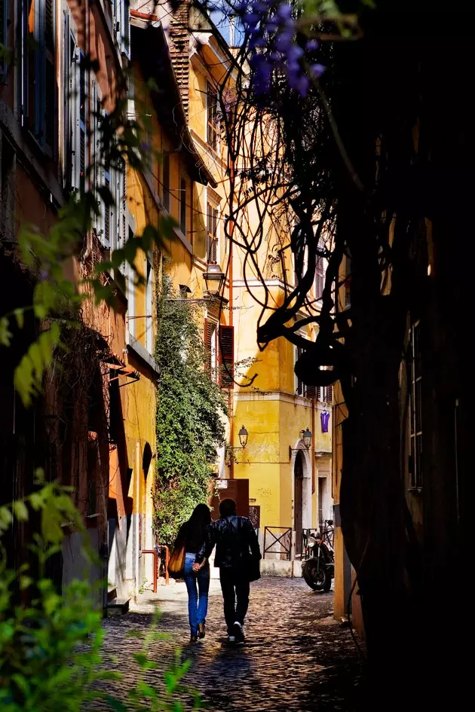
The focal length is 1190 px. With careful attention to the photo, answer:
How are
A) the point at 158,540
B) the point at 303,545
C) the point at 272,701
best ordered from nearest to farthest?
the point at 272,701
the point at 158,540
the point at 303,545

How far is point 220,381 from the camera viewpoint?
90.7 ft

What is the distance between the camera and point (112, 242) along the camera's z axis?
1673cm

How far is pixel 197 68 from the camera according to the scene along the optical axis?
29.1 m

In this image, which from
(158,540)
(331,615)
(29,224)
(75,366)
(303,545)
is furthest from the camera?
(303,545)

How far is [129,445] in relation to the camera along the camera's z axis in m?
19.3

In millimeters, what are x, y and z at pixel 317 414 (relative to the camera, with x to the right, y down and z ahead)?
(2793, 2020, 41375)

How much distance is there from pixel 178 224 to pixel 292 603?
722 inches

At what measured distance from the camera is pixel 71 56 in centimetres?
1245

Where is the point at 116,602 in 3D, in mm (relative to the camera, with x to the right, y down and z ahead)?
(-1695, 3453, 16656)

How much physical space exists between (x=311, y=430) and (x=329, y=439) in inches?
95.6

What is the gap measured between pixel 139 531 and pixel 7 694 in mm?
18411

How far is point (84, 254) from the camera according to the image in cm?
1355

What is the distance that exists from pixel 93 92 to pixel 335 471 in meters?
6.47

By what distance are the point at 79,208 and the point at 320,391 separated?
129ft

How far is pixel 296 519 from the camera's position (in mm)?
39062

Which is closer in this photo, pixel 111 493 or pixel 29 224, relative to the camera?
pixel 29 224

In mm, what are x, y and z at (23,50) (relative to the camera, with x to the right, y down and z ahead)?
(-1770, -2535, 9852)

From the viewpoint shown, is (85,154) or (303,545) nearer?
(85,154)

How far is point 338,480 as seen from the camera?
55.2 feet

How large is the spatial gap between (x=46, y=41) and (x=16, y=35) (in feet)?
7.66

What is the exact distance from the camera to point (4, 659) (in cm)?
235

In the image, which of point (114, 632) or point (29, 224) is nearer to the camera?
point (29, 224)
